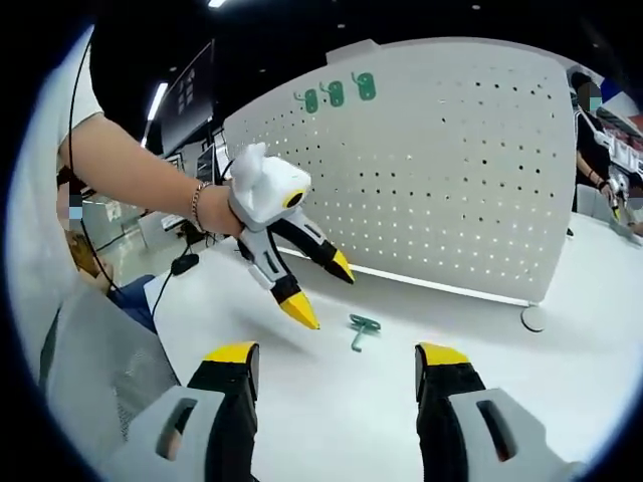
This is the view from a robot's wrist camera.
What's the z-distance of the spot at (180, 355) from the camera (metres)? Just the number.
0.232
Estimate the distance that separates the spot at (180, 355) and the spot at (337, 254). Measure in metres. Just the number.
0.292
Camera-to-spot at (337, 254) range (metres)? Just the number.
0.283
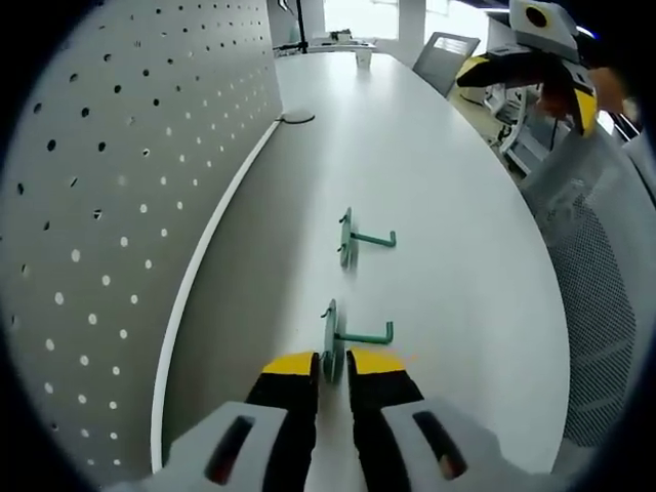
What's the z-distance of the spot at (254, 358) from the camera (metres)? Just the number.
0.122
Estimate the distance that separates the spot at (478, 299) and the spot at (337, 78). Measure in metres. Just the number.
0.649
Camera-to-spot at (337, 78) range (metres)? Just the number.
0.485
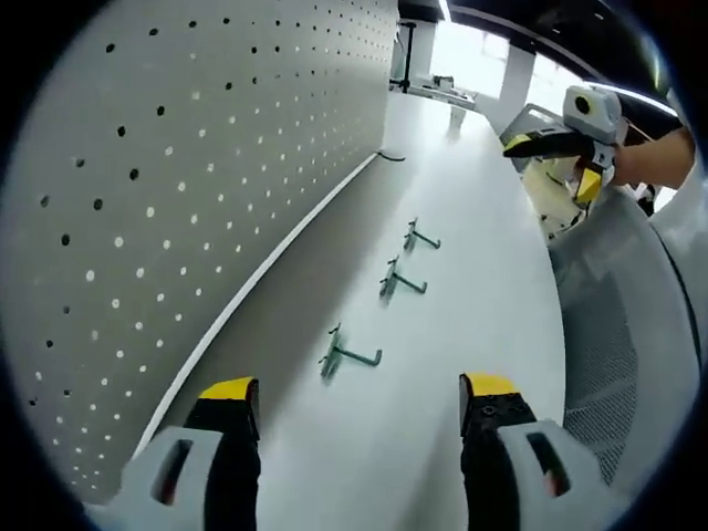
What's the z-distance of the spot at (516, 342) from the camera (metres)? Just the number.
0.191
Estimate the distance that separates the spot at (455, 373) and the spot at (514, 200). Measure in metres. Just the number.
0.394
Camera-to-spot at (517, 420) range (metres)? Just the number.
0.057
